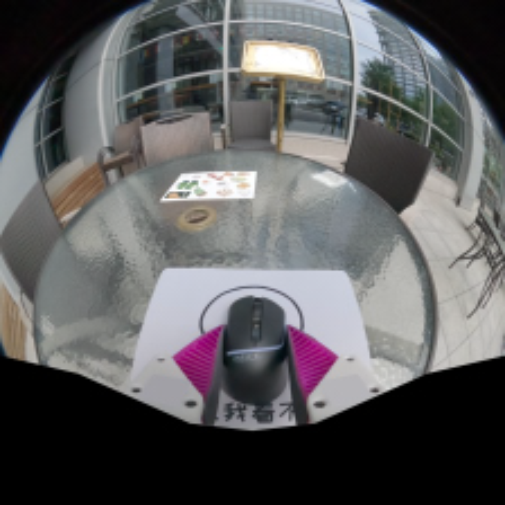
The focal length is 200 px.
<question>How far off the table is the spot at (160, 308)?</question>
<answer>0.0 cm</answer>
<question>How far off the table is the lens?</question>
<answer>20.9 cm</answer>
